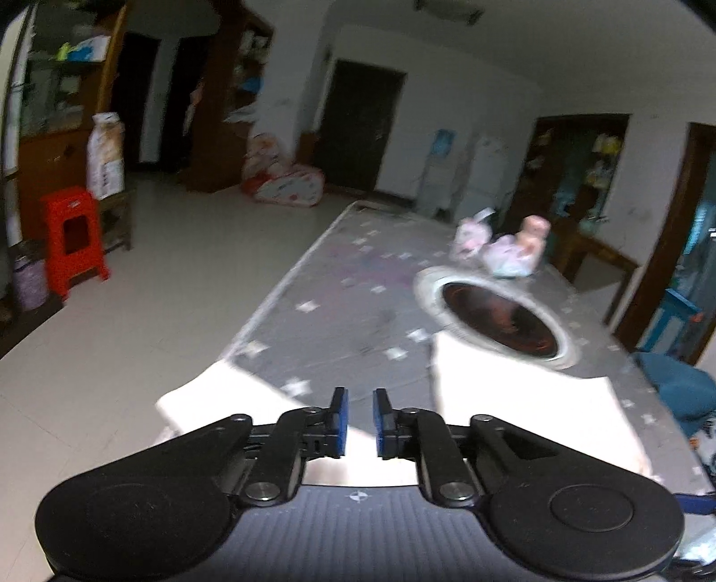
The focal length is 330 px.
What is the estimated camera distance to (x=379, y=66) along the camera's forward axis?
371.1 cm

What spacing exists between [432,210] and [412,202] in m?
0.32

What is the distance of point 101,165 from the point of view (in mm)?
1253

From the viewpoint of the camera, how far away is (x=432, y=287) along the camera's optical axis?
0.56 metres

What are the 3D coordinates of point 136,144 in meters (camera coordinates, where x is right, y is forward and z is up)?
(-2.990, 3.265, 2.272)

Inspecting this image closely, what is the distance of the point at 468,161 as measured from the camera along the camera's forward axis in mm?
4010

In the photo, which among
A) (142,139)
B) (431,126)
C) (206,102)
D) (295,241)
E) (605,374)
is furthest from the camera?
(431,126)

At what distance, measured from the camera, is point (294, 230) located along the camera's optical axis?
2644 mm

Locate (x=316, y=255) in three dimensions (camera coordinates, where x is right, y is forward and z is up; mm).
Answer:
(-74, 559, 101)

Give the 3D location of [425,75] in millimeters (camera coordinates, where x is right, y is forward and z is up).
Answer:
(923, 3721, 3359)

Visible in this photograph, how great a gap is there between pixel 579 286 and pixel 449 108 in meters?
3.05

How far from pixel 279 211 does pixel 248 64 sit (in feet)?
6.24

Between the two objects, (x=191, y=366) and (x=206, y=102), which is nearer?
(x=191, y=366)

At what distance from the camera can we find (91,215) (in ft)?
3.98

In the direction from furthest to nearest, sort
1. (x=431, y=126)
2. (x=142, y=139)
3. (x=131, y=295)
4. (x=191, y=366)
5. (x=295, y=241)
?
(x=431, y=126), (x=142, y=139), (x=295, y=241), (x=131, y=295), (x=191, y=366)

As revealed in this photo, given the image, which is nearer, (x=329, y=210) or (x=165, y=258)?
(x=165, y=258)

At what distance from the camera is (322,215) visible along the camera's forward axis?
321.3 cm

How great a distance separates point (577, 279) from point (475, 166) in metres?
2.12

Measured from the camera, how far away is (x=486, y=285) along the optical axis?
0.65 meters

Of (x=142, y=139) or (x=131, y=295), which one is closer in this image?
(x=131, y=295)

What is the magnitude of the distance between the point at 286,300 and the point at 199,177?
3.54 metres

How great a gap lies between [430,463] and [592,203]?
143.72 inches

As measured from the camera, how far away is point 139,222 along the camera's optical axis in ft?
7.12
